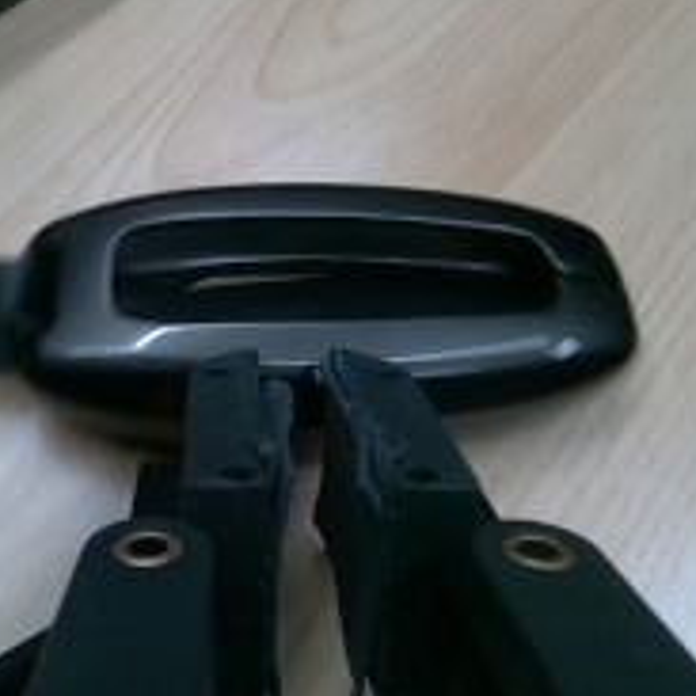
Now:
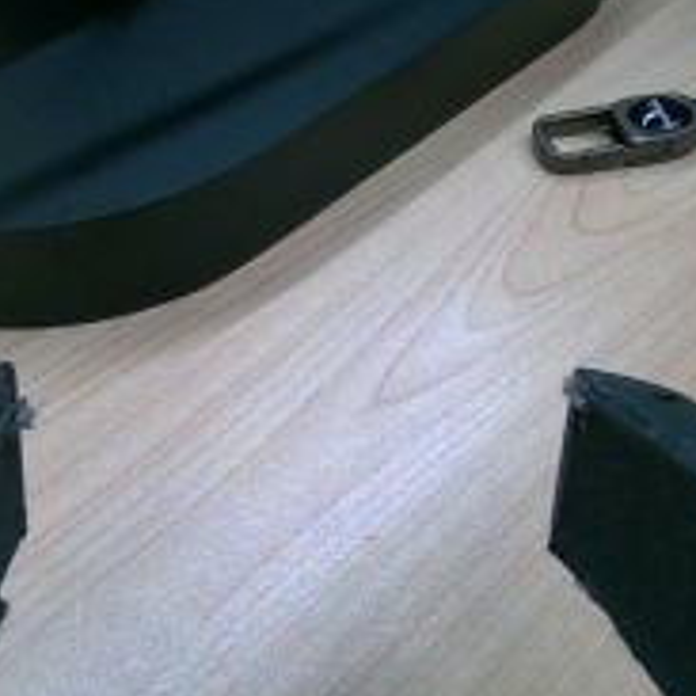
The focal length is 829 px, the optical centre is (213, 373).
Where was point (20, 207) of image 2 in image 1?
out of view
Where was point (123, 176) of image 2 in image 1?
out of view
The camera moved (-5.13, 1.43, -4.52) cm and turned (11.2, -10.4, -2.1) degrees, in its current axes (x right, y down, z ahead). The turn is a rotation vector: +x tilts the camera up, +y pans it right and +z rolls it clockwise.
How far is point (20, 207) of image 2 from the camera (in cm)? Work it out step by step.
In image 1: out of view, so can't triangulate
Depth ≈ 23.7 cm
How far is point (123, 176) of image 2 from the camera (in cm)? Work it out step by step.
In image 1: out of view, so can't triangulate
Depth ≈ 24.2 cm
